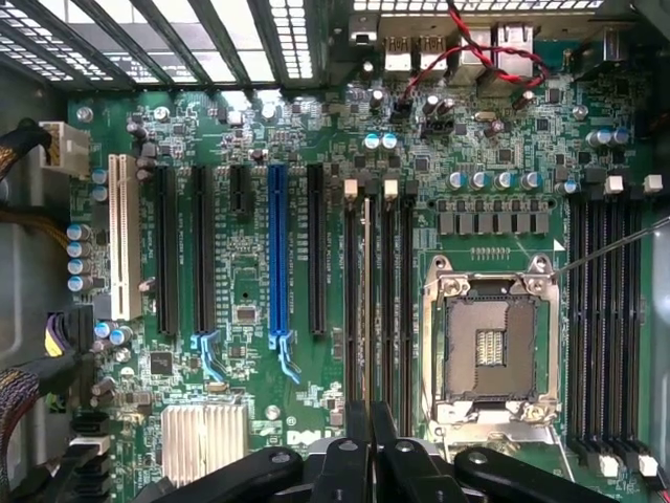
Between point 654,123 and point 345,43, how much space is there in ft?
0.55

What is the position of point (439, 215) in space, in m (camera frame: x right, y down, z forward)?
(0.057, -0.022, 0.223)

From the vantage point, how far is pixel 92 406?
8.54 inches

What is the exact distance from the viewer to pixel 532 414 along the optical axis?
0.737 feet

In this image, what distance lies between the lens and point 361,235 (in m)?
0.22

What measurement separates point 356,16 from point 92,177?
15.7cm

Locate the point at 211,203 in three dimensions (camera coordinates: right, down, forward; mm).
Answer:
(-66, -28, 224)

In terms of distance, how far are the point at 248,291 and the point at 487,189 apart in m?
0.14

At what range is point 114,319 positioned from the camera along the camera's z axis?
211mm

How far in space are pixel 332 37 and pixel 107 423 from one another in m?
0.24

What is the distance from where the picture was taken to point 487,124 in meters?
0.23

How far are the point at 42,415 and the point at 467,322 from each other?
0.765ft

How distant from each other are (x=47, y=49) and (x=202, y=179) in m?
0.08

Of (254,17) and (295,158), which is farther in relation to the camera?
(295,158)

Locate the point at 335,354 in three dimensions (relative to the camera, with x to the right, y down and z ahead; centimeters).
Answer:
(0.1, 5.4, 22.8)

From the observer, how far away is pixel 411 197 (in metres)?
0.21

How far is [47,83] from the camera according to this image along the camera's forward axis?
0.21 m

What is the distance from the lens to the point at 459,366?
22.7cm

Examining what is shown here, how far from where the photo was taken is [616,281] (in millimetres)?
223
